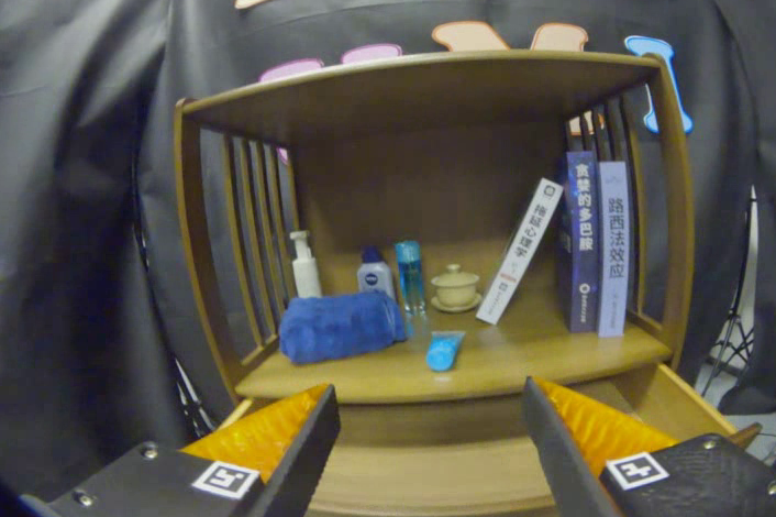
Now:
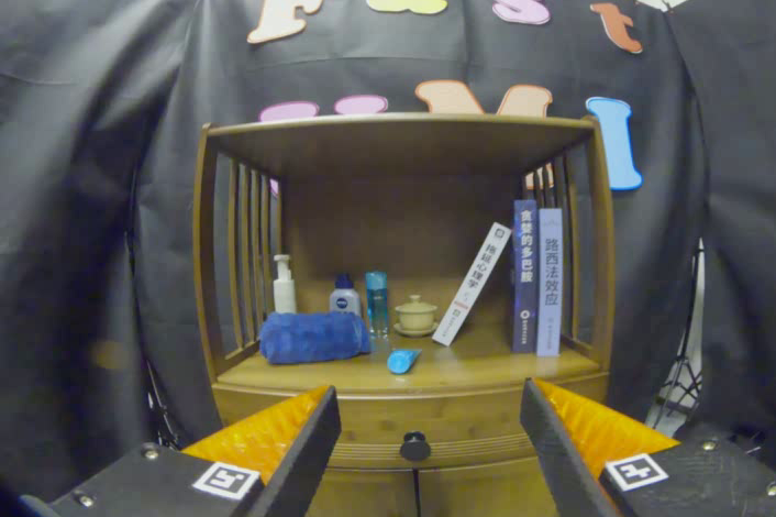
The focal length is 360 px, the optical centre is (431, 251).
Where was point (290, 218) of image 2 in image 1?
[305, 189]
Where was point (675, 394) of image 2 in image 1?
[725, 354]
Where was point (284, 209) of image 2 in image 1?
[297, 180]
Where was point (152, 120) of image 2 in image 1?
[143, 106]
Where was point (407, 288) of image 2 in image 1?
[444, 257]
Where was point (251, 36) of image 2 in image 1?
[238, 2]
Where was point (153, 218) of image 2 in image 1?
[158, 206]
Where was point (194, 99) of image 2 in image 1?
[185, 75]
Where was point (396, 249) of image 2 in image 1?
[429, 214]
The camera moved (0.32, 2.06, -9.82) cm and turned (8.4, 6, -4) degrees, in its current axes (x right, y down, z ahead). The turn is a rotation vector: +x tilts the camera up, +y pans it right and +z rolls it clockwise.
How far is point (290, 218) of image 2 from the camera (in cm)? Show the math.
In image 1: (305, 189)
Lens distortion: too large to triangulate
Depth ≈ 76.3 cm
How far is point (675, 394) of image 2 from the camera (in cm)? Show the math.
In image 1: (725, 354)
Lens distortion: too large to triangulate
Depth ≈ 108.5 cm
